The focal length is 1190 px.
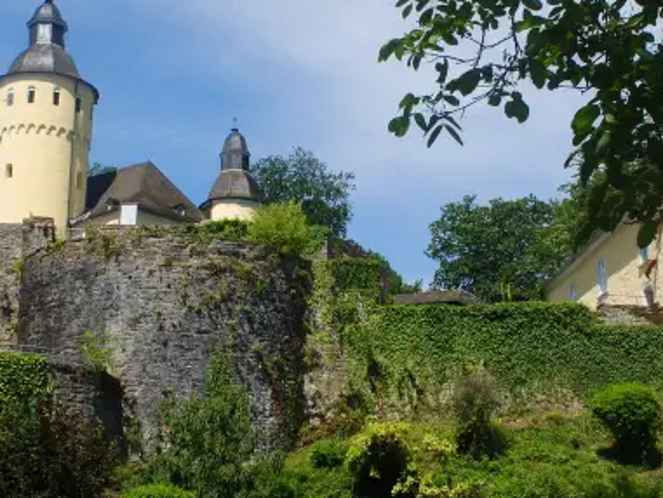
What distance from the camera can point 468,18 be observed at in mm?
7633

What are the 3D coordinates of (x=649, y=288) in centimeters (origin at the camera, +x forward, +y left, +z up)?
(2988, -804, -99)

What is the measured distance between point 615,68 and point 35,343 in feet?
58.4

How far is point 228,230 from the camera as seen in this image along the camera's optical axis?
2332 centimetres

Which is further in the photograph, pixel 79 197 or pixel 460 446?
pixel 79 197

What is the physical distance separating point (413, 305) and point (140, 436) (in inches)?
233

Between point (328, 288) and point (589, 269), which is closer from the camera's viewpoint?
point (328, 288)

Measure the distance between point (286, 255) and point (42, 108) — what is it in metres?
25.8

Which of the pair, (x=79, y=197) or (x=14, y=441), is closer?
(x=14, y=441)

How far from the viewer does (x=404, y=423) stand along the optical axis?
19.0 metres

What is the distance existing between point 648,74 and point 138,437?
15507mm

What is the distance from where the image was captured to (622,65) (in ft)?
19.2

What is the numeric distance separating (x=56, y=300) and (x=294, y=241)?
4.50m

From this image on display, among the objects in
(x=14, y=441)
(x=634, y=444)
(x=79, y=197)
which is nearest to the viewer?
(x=14, y=441)

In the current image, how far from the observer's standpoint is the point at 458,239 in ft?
180

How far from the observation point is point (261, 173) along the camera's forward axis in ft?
201

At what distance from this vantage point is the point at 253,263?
21.6 meters

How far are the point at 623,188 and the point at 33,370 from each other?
14637 mm

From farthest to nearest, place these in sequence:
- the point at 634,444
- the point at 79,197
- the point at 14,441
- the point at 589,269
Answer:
1. the point at 79,197
2. the point at 589,269
3. the point at 634,444
4. the point at 14,441

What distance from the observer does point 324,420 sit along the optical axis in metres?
21.7

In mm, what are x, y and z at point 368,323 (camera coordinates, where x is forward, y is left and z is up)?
(22528, -695, -1393)

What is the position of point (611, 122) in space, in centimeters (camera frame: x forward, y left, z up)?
(563, -134, 60)

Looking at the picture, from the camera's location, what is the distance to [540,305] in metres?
23.0
